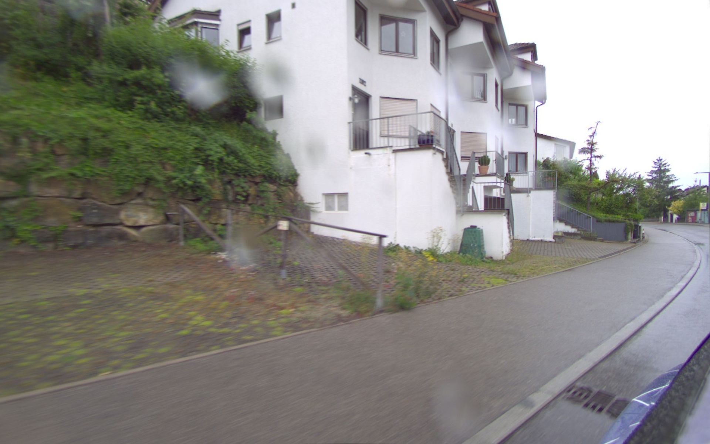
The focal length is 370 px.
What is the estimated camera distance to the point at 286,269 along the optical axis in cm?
653

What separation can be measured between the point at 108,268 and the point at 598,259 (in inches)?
548

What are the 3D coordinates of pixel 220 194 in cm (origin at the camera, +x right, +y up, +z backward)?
(-349, 61, -989)

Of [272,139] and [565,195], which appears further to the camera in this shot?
[565,195]

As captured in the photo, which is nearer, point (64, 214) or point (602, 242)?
point (64, 214)

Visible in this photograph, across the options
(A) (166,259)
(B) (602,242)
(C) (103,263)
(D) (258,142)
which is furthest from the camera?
(B) (602,242)

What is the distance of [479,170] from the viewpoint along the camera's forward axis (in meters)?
17.7

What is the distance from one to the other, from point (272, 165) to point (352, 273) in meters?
5.17

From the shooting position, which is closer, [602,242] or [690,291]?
[690,291]

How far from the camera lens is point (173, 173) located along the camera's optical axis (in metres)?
8.78

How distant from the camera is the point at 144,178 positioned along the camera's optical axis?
8.52m

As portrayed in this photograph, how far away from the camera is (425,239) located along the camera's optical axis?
1030 cm

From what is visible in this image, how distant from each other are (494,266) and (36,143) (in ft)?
35.5

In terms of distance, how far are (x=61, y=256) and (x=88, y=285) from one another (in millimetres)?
2427

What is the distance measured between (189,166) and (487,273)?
25.3ft

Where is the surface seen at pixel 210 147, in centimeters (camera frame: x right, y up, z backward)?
(-363, 177, -954)

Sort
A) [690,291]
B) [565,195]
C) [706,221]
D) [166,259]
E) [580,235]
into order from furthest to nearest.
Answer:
[706,221]
[565,195]
[580,235]
[690,291]
[166,259]

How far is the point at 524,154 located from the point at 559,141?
49.4 ft

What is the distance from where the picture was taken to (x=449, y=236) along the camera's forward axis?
11788 mm

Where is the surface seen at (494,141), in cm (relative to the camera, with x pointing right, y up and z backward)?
(702, 357, -1787)

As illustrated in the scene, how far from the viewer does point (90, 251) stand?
757cm

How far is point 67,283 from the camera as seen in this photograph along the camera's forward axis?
5377 millimetres

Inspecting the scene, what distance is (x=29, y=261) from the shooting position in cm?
656
